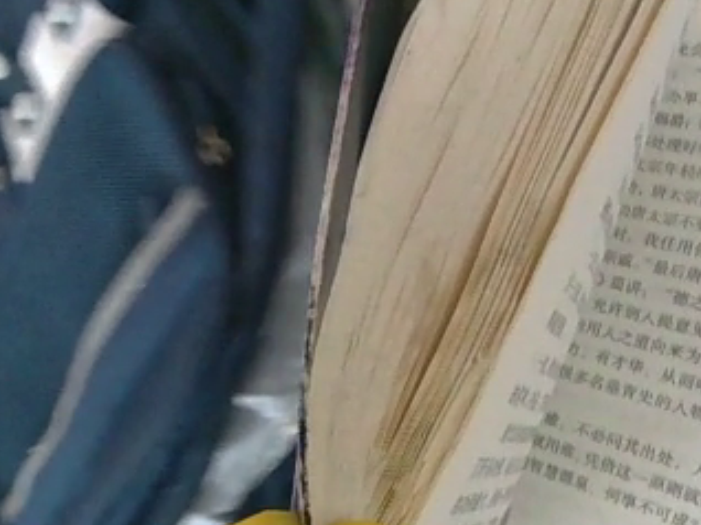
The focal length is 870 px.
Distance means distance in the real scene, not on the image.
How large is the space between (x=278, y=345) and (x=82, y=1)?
0.200 meters

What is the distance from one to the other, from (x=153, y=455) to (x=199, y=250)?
79 millimetres

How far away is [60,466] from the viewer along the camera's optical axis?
375mm

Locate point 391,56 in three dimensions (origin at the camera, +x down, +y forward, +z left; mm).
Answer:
(-22, 92, -4)

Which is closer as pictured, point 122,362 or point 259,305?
point 259,305

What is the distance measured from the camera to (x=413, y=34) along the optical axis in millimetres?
92

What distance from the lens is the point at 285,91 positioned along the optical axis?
0.297 meters

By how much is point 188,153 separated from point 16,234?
0.154m

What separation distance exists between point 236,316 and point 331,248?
0.656ft

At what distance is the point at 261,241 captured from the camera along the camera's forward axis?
0.277 m

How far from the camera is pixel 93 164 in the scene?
1.150 feet

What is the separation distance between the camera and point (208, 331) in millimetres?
293

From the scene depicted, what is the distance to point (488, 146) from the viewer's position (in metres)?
0.103

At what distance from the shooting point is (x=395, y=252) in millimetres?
98

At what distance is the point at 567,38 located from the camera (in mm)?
106

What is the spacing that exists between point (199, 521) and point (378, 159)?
24.2cm

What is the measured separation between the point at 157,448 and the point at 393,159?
0.244 metres

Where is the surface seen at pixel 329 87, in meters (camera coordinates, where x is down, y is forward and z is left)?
(-0.062, 0.307, 0.008)

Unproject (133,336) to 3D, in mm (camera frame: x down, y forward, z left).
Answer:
(28, 326, 82)
